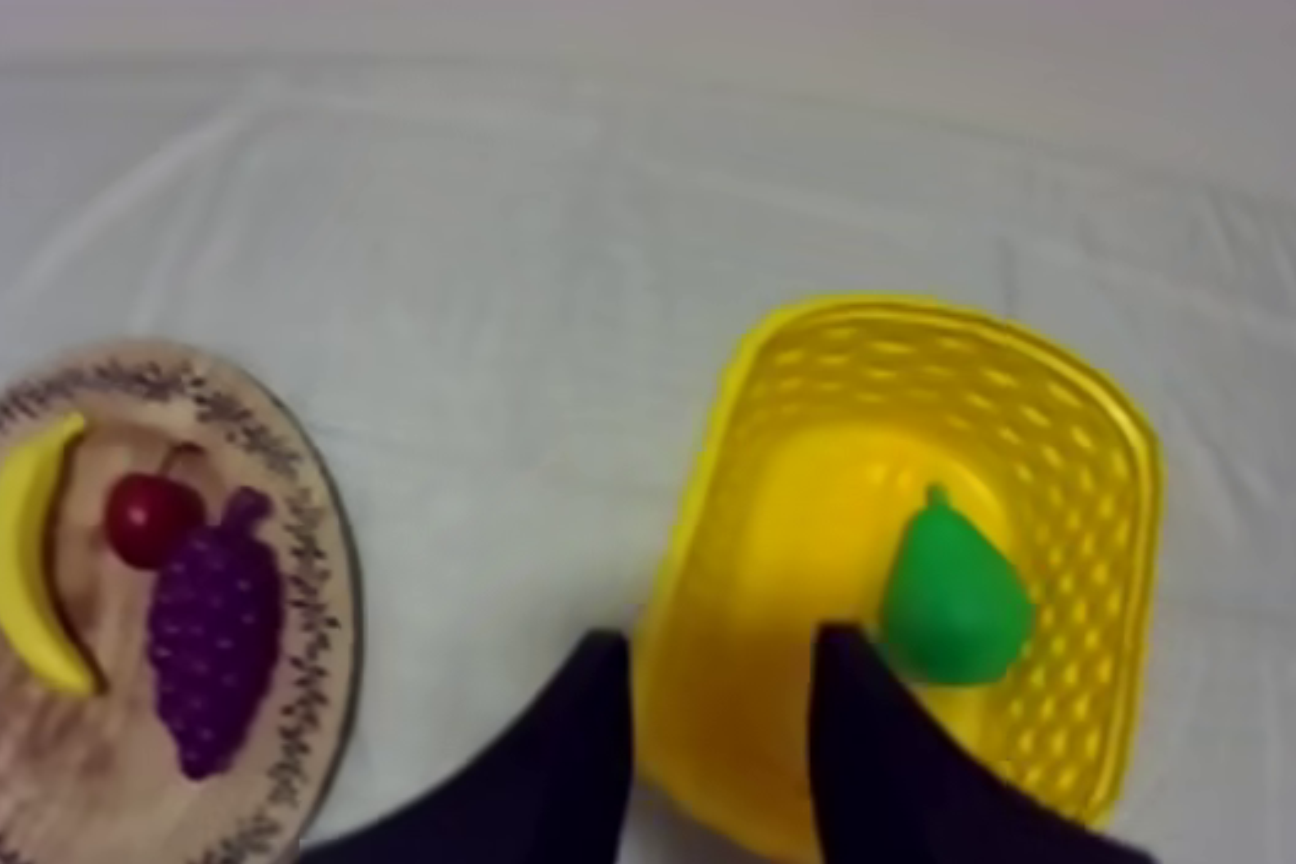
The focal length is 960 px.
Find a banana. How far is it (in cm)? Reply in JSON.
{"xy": [30, 470], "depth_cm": 38.0}
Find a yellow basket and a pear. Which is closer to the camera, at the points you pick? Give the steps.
Yellow basket: pixel (894, 396), depth ≈ 42.7 cm
Pear: pixel (958, 612), depth ≈ 38.4 cm
Comparison: 38.4 < 42.7
Closer: pear
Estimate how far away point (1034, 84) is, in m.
0.500
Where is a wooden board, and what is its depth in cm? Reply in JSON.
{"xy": [74, 816], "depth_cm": 34.9}
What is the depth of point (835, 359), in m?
0.394
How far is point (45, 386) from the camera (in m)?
0.412
